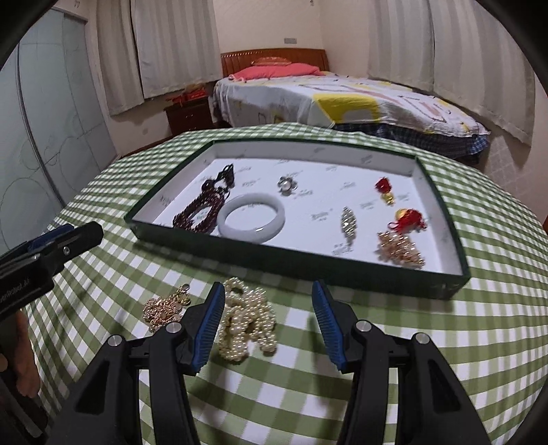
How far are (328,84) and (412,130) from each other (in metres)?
0.418

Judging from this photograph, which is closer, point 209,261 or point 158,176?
point 209,261

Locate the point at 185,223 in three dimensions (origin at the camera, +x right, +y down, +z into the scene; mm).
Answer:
(-86, -12, 211)

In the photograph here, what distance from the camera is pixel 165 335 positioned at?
0.068 m

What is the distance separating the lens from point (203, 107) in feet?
5.857

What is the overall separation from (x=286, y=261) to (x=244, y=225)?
3.15 inches

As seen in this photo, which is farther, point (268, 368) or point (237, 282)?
point (237, 282)

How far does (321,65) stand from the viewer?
2034 mm

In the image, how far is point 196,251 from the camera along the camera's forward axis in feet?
0.603

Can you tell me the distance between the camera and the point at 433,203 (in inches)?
7.12

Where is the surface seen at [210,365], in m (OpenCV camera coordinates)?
(-0.039, 0.089, 0.120)

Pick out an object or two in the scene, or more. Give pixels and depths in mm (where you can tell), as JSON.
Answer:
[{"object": "pearl ring", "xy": [287, 185]}, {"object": "pearl necklace", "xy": [249, 321]}, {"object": "gold cluster brooch", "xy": [398, 249], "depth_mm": 154}, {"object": "red-and-gold earring", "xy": [384, 188], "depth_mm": 226}, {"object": "green-checked tablecloth", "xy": [461, 342]}, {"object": "dark green tray", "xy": [308, 263], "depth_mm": 142}]

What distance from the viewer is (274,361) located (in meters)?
0.120

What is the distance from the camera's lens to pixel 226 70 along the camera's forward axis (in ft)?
5.933

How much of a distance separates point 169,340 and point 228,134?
46.3 centimetres

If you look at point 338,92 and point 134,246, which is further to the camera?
point 338,92

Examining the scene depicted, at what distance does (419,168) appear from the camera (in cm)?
22.5
